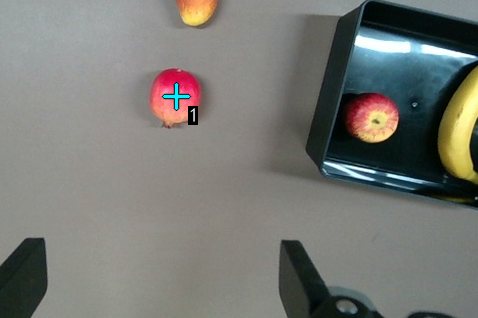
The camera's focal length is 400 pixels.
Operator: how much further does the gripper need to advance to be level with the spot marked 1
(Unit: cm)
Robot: 39.3 cm
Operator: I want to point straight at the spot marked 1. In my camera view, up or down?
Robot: up
